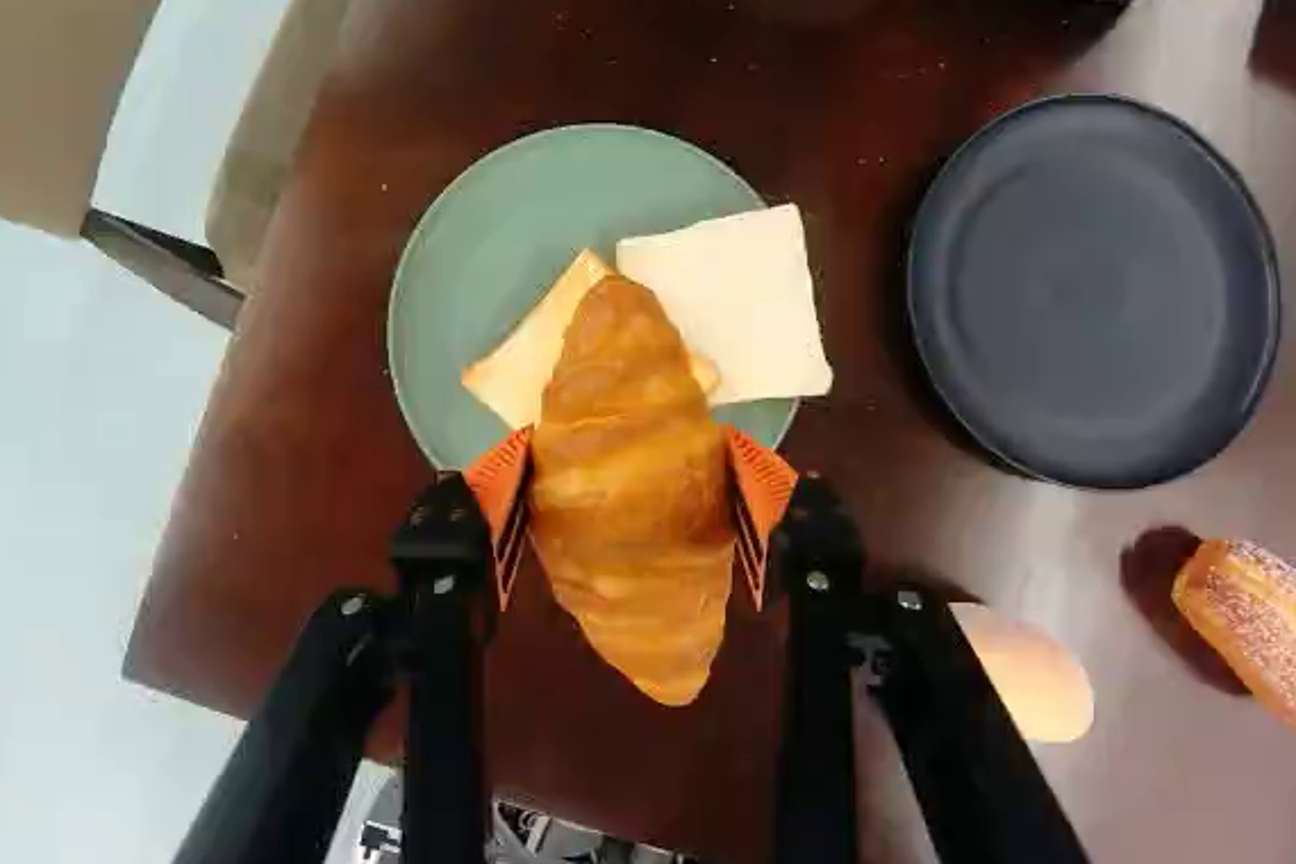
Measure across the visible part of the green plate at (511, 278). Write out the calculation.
True span ≈ 23.1 cm
Edge pixels: (394, 382), (672, 137)
Span in the image = √((672 − 394)² + (382 − 137)²) = 371 px
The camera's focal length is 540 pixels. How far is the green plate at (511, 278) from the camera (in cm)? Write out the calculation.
Distance from the camera = focal length × true span / span in the image = 540 × 23.1 / 371 = 33.6 cm
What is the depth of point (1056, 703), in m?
0.288
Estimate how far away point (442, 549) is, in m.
0.123
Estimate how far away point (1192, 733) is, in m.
0.341
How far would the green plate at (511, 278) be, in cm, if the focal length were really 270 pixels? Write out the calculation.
Distance from the camera = focal length × true span / span in the image = 270 × 23.1 / 371 = 16.8 cm
